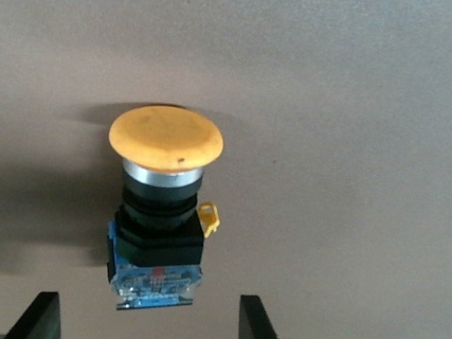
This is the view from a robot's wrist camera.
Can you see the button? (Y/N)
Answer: Y
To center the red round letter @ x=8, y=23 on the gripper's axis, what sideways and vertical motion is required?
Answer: not in the image
